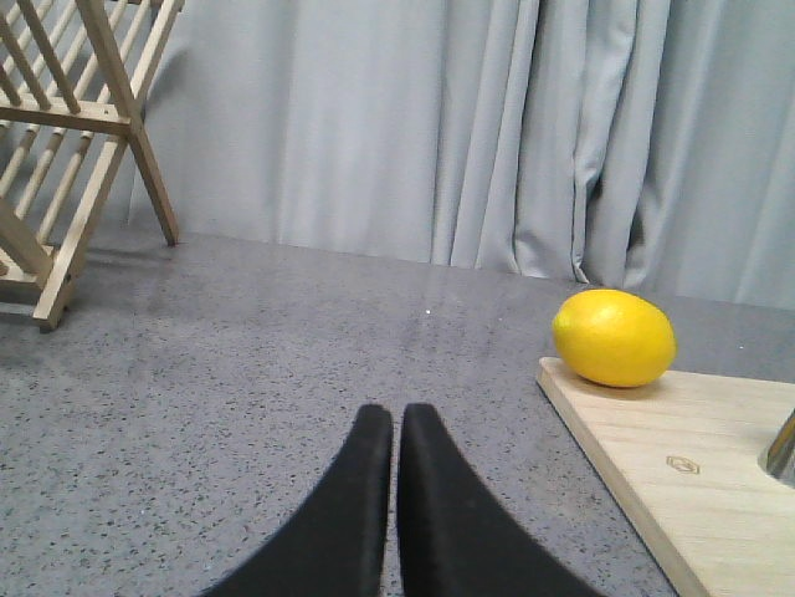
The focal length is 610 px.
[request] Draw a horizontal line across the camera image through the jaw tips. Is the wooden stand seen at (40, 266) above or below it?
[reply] Above.
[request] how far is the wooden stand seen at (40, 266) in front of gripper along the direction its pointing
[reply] 31.0 centimetres.
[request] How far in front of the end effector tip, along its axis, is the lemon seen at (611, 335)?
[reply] 25.1 centimetres.
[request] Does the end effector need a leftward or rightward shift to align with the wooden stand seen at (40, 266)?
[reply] Left.
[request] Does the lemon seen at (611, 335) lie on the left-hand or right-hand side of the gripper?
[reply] Right.
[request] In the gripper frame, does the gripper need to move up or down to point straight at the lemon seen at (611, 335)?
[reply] Down.
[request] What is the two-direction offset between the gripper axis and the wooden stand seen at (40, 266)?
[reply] 24.4 centimetres to the left, 7.4 centimetres down.
